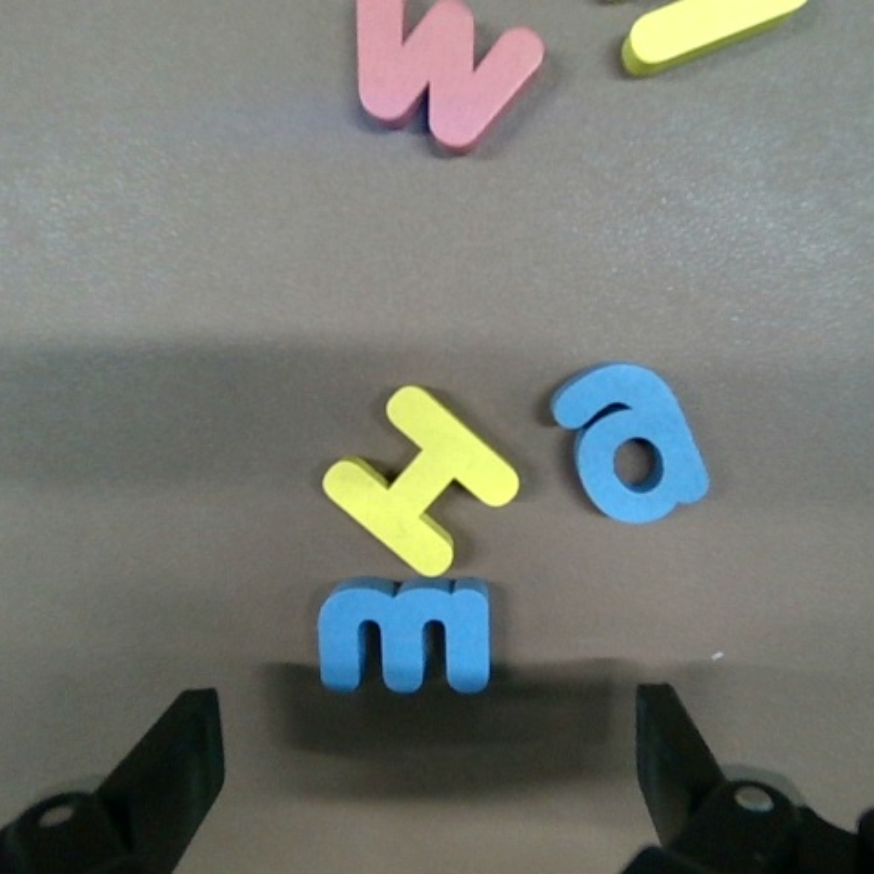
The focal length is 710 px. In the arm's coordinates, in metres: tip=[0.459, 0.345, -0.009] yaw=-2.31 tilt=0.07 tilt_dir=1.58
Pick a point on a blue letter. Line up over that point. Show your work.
Blue letter: at (406, 609)
Going straight down, the gripper lands at: (430, 696)
Gap right in the image ≈ -0.003 m
Gap up in the image ≈ 0.026 m
Image right, in the arm's axes = (cos(yaw), sin(yaw)) = (cos(-2.31), sin(-2.31)) = (-0.674, -0.739)
Image up, in the arm's axes = (-sin(yaw), cos(yaw)) = (0.739, -0.674)
Move = gap right · image right + gap up · image up = -0.003 · (-0.674, -0.739) + 0.026 · (0.739, -0.674) = (0.021, -0.015) m
New position = tip + move = (0.459, 0.345) + (0.021, -0.015) = (0.480, 0.330) m
Length of the move = √(0.021² + (-0.015)²) = 0.026 m
Lined up to begin with (within 0.02 m)? 0.026 ≥ 0.02, so no
